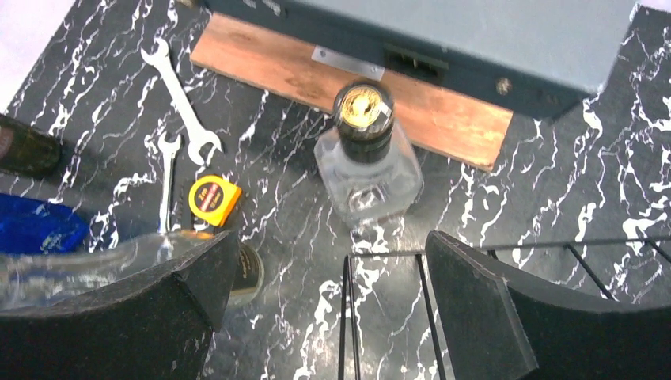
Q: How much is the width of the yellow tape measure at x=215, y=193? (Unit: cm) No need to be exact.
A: About 6 centimetres across.
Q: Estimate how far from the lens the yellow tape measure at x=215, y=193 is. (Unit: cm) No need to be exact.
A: It's roughly 43 centimetres from the lens.
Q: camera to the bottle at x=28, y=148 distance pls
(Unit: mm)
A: 449 millimetres, roughly.
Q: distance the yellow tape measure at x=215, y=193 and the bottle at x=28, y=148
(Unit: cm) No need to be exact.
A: About 26 centimetres apart.
